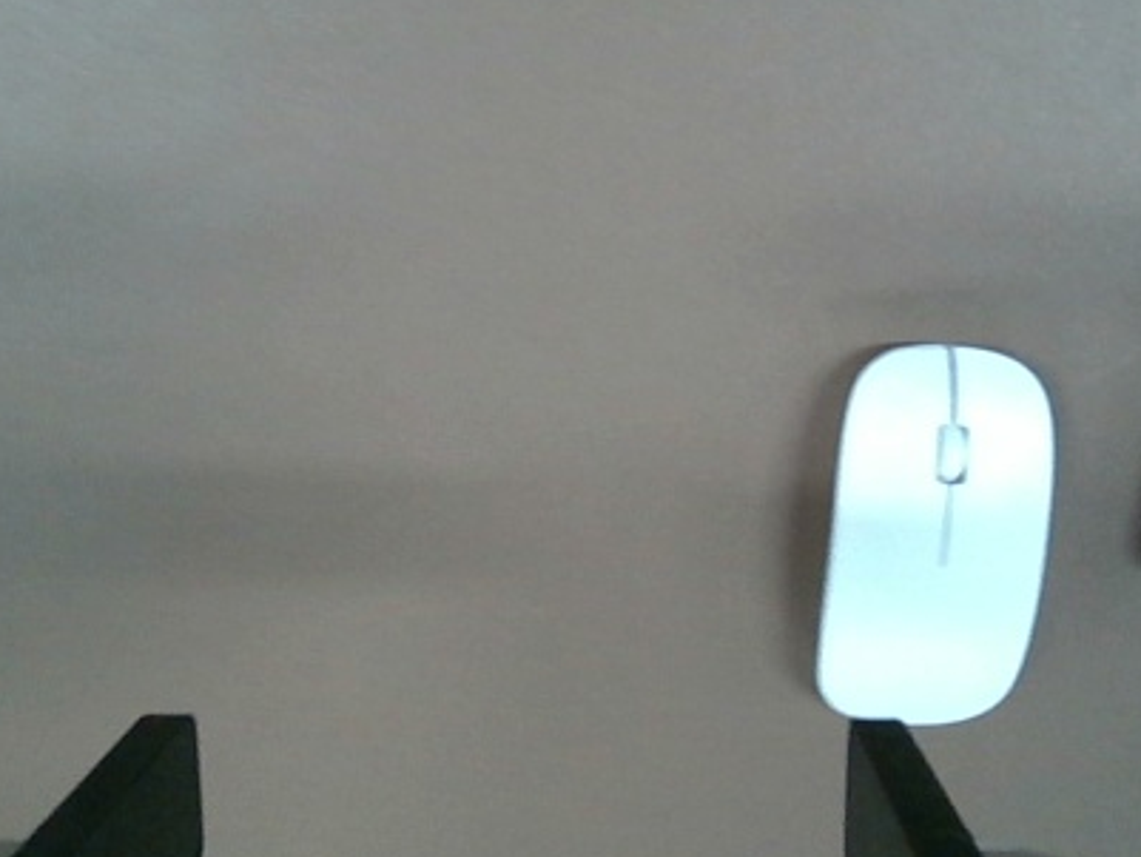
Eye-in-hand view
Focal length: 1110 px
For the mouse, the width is 59 millimeters.
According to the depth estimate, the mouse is 296 millimeters from the camera.
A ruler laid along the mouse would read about 111 millimeters.
